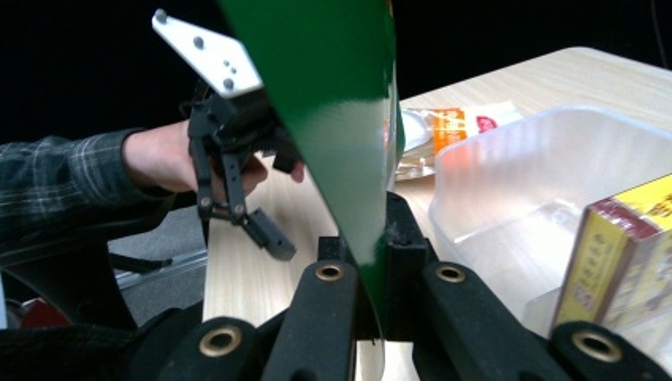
- From the viewpoint of this shot, is point (135,211) under 200 mm away?
- no
- 600 mm — is point (636,46) closer than that to the camera?
- no
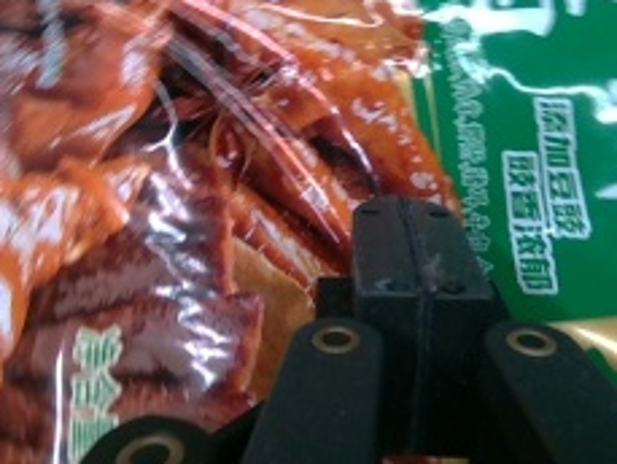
- From the viewpoint of this shot, is point (198,360) under 200 mm away?
- yes
- 40 mm — is point (370,276) closer than that to the camera?
- no
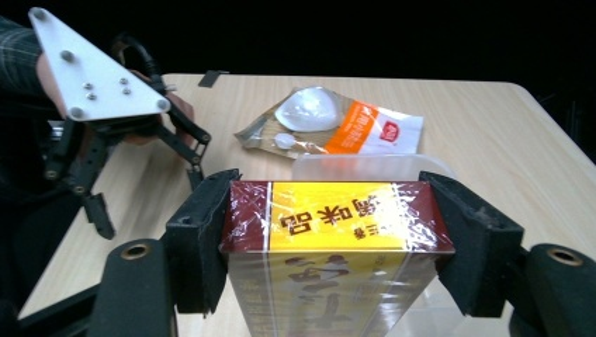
- From the viewpoint of this shot, is point (357,301) under 40 mm away?
- no
- 900 mm — is point (170,150) closer than that to the camera?
- yes
